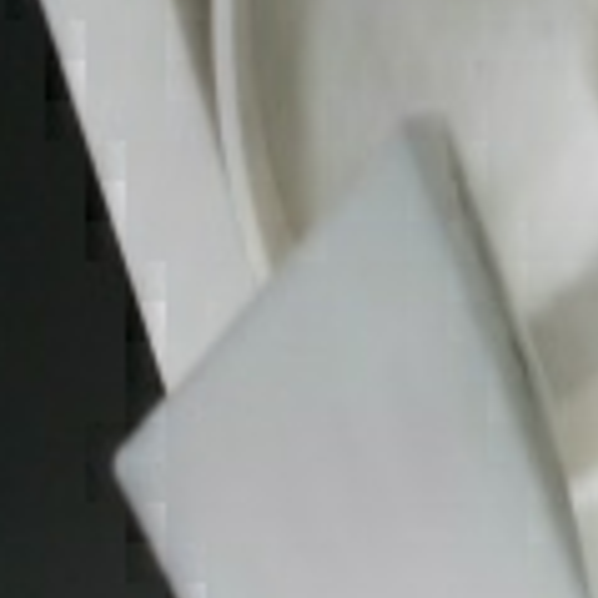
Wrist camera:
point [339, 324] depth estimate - 7.5 cm.
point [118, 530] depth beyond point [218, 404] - 11.0 cm.
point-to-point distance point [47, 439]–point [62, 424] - 0.4 cm.
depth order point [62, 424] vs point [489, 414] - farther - Point [62, 424].
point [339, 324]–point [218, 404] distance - 1.3 cm.
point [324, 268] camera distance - 7.4 cm.
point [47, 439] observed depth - 18.5 cm.
